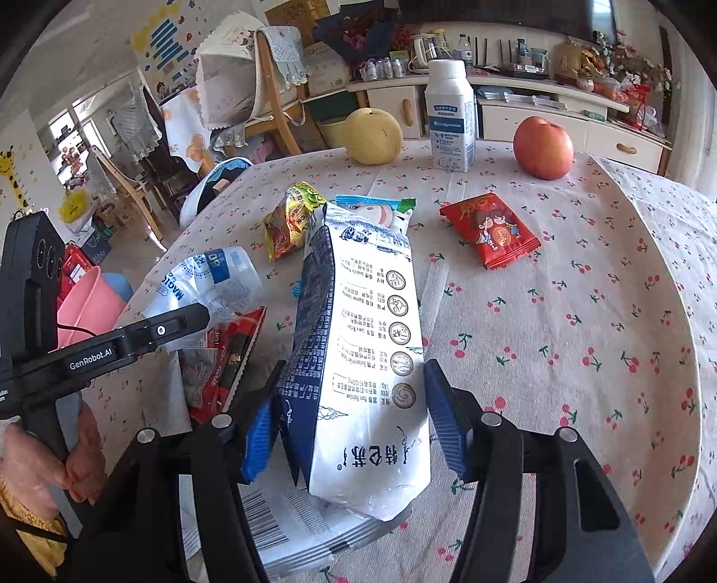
Of the spot at (581, 371) and the spot at (174, 391), the one with the larger depth is the spot at (174, 391).
Of the spot at (511, 250) and the spot at (374, 512), the one with the larger depth is the spot at (511, 250).
Of the spot at (252, 113) and the spot at (435, 270), the one with the larger depth is the spot at (252, 113).
The depth of the spot at (427, 273) is 202 mm.
The real-world distance between the spot at (511, 250) and the spot at (581, 371) is approximately 104 mm.
